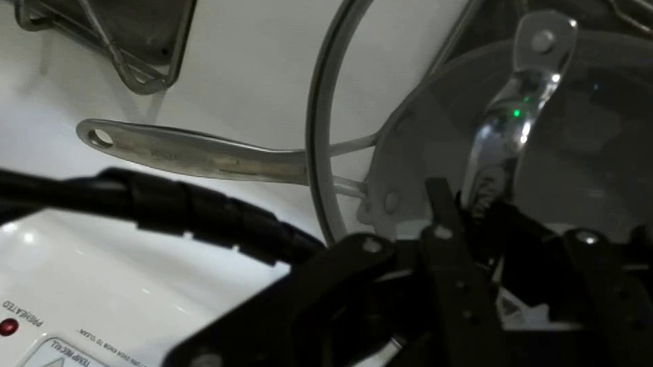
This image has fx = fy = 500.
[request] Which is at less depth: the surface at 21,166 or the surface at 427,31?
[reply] The surface at 427,31.
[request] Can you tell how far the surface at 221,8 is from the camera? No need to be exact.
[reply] 36 cm.
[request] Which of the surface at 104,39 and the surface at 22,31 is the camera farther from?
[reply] The surface at 22,31.
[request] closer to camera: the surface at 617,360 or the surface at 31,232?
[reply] The surface at 617,360.
